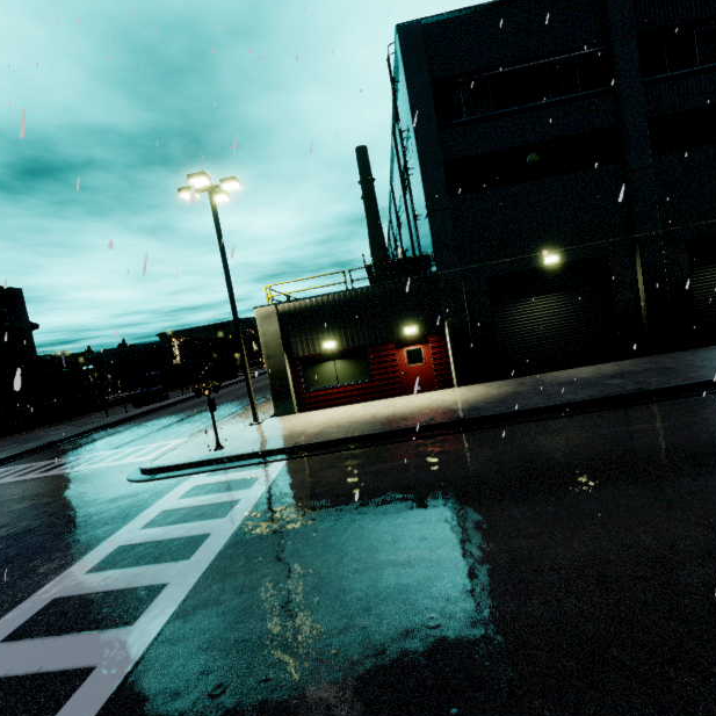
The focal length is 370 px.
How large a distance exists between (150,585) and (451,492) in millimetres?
5102

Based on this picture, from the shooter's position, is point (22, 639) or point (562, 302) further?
point (562, 302)

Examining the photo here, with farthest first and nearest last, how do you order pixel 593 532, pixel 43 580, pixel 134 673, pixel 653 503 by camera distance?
pixel 43 580
pixel 653 503
pixel 593 532
pixel 134 673

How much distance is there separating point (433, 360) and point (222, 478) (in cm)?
968

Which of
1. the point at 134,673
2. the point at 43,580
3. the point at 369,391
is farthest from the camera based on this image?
the point at 369,391

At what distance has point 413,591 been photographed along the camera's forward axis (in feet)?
14.6

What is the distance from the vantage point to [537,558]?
4620 mm

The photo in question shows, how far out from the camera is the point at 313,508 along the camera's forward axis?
7.19 meters

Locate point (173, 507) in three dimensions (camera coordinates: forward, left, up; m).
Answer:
(8.58, 4.26, -3.47)

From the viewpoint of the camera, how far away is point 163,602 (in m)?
5.10

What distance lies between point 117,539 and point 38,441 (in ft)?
70.7

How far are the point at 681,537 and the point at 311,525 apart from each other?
17.3 feet

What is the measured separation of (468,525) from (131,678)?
178 inches

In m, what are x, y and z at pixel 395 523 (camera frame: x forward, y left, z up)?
(6.08, -0.61, -2.73)

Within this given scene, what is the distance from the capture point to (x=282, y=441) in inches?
468

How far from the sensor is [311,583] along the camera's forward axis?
4.95 m

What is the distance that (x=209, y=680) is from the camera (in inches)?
146

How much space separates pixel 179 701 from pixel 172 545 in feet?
11.7

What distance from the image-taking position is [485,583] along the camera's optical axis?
14.3 ft

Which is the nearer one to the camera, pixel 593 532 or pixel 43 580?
pixel 593 532

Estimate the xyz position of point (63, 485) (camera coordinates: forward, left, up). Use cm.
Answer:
(1235, 979, -425)

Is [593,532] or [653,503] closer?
[593,532]

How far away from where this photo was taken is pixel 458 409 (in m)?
12.0
